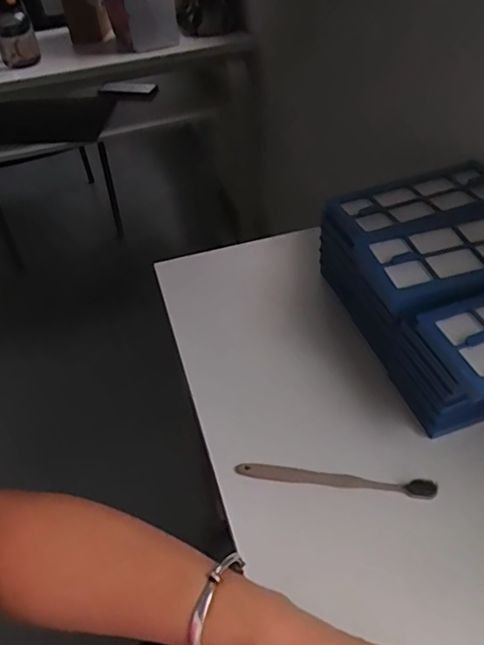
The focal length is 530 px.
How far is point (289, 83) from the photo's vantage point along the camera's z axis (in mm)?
1464

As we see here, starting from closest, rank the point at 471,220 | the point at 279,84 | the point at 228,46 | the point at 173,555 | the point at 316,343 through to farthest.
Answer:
the point at 173,555 → the point at 471,220 → the point at 316,343 → the point at 228,46 → the point at 279,84

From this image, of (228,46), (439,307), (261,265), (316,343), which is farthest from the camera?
(228,46)

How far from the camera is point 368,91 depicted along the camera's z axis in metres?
1.526

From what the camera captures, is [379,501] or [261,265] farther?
[261,265]

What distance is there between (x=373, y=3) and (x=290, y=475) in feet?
4.189

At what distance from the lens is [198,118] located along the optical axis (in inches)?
59.23

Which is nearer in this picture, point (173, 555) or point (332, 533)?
point (173, 555)

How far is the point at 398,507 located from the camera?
47.4 centimetres

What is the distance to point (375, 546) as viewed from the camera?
1.547 feet

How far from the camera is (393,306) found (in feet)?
1.535

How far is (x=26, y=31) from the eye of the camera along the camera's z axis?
1.138m

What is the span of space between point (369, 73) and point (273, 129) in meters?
0.317

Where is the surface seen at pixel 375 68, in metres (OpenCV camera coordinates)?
(0.384, -0.731, 1.464)

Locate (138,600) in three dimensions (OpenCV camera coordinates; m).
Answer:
(-0.064, 0.172, 0.338)

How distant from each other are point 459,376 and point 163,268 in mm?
399

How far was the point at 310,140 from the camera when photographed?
5.315 ft

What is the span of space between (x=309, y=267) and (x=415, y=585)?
37.4 cm

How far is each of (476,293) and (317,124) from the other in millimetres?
1246

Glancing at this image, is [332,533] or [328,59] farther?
[328,59]

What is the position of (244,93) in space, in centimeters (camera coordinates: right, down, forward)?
(0.8, -64.0, 143.3)

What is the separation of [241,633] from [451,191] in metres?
0.498

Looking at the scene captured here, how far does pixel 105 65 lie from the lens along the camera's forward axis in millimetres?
1122
